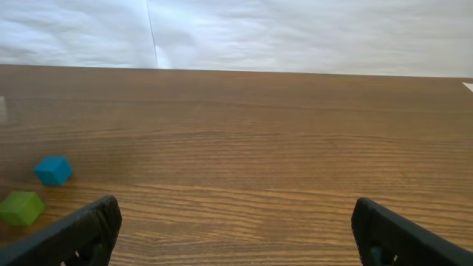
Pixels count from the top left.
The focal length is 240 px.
**Question:** Would the smaller green cube @ 22,207 mostly fit inside a crop of the image's left half?
**Answer:** yes

**Question:** Stitching this image onto the right end of a panorama, would the blue cube @ 53,170 sit nearer the stitch line than the far edge?
**Answer:** yes

